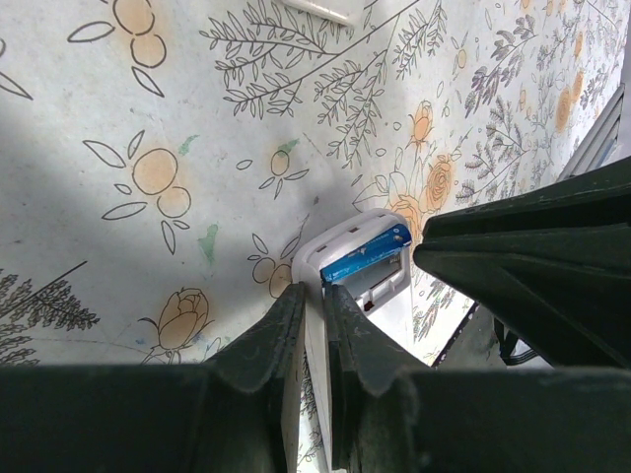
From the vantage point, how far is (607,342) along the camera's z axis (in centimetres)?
12.5

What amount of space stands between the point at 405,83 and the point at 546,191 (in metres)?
0.079

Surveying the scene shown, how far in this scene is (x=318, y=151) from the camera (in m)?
0.153

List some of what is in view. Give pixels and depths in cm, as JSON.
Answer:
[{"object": "white remote control", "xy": [343, 233], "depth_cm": 15.8}]

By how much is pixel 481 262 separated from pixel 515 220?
0.021 metres

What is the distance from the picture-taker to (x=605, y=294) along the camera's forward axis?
12.1 centimetres

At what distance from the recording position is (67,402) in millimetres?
32

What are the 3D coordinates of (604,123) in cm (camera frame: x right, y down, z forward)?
(35.0, -13.6, 50.0)

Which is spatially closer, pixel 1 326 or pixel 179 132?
pixel 1 326

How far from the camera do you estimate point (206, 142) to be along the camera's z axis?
0.393ft

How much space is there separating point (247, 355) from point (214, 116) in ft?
0.229

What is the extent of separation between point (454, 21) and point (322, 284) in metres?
0.148

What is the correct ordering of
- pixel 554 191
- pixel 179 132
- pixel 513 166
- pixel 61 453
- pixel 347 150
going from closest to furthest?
pixel 61 453 < pixel 179 132 < pixel 554 191 < pixel 347 150 < pixel 513 166

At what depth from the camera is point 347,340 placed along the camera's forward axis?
0.091 meters

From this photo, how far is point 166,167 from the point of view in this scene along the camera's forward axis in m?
0.112

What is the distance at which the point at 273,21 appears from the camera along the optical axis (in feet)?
0.417

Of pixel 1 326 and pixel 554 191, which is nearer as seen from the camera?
pixel 1 326

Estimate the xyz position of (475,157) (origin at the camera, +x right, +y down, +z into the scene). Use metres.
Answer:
(0.096, -0.048, 0.252)
